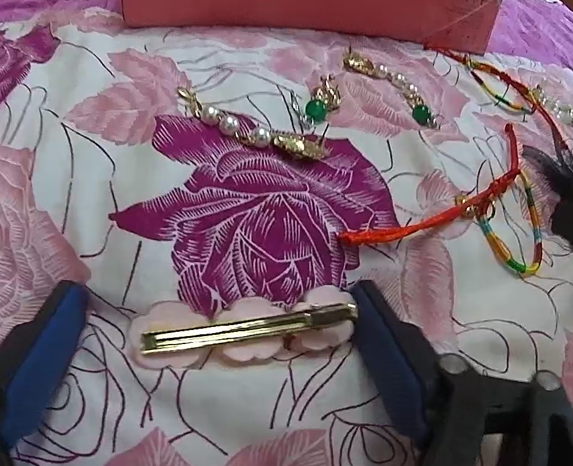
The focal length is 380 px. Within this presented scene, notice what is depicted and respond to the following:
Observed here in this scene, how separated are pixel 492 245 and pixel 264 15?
0.171 m

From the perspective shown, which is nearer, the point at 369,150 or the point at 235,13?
the point at 369,150

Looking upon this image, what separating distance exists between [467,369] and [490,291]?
52 mm

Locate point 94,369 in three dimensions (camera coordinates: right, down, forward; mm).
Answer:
(-44, 35, 78)

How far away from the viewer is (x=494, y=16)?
21.7cm

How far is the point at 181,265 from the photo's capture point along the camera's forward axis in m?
0.100

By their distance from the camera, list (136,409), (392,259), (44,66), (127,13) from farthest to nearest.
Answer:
1. (127,13)
2. (44,66)
3. (392,259)
4. (136,409)

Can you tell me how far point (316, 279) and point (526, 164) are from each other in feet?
0.445

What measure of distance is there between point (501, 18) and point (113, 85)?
41.1cm

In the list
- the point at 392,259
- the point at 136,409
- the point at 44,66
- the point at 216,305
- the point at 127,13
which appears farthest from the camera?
the point at 127,13

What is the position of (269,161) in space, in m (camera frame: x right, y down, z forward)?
(-0.006, -0.025, 0.132)

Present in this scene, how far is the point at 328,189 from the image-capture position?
0.425 ft

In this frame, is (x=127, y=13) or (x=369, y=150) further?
(x=127, y=13)

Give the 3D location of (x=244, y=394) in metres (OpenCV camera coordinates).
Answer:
(-0.009, 0.039, 0.084)

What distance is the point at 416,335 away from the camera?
0.275 feet

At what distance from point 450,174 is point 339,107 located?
57mm

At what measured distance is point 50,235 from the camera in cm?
9.2

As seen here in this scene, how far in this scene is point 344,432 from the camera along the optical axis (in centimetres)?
8.3

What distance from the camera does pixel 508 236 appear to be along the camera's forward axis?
129 mm

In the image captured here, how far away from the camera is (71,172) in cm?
10.6

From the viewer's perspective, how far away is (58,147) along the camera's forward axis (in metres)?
0.110

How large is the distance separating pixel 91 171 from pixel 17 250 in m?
0.036

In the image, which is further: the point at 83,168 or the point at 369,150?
the point at 369,150
